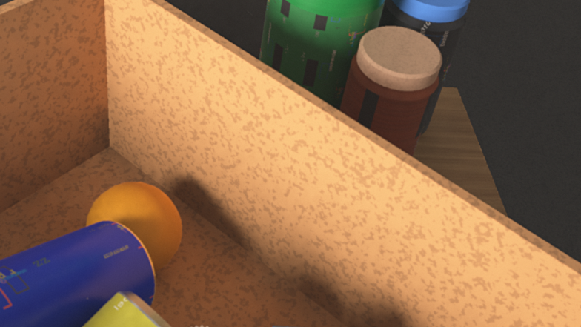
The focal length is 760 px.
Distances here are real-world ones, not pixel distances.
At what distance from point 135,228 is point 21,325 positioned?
12.2cm

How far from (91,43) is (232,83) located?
126 millimetres

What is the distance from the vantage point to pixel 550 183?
170.6cm

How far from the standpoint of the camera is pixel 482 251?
421 millimetres

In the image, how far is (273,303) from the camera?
548 millimetres

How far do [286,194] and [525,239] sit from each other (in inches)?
6.70

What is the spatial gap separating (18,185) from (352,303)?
0.26m

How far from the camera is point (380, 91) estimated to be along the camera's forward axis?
536 millimetres

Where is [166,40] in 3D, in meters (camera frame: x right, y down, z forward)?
(-0.083, -0.082, 0.511)

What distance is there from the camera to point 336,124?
0.45 m

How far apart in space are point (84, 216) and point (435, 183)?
11.29 inches

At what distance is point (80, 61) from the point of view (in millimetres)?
549

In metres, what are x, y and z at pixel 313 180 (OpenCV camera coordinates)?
(0.014, 0.011, 0.485)

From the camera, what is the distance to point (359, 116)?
0.56 metres

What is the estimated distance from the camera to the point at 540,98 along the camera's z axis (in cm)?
192.2

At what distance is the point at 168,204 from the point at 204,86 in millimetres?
85

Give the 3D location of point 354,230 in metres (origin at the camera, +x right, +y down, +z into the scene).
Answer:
(0.041, 0.042, 0.484)

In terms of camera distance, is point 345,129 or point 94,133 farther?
point 94,133

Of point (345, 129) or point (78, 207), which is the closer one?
point (345, 129)

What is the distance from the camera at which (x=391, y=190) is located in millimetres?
444
